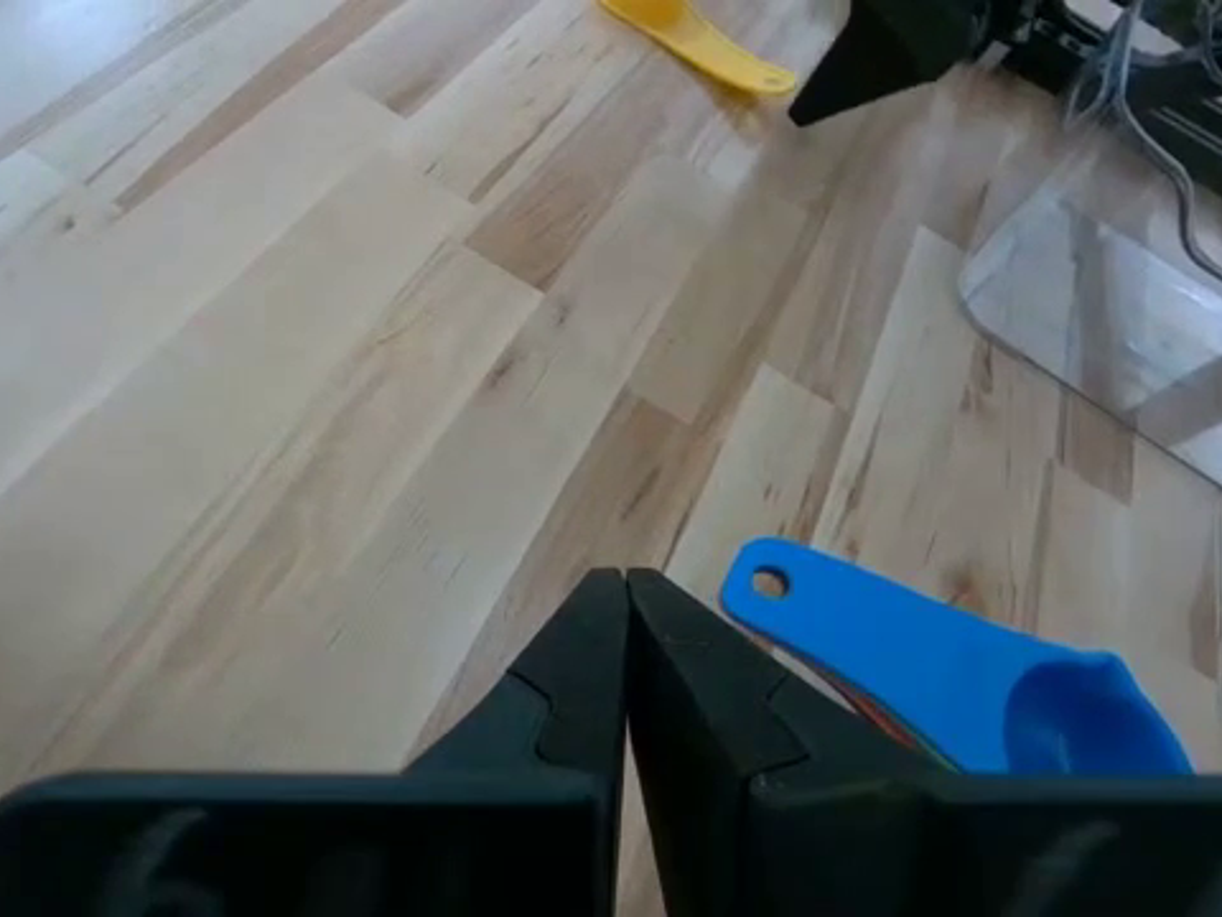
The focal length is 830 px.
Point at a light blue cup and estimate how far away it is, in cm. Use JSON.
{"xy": [958, 676], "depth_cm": 21.0}
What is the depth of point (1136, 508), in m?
0.367
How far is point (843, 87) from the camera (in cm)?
37.6
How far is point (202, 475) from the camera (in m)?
0.248
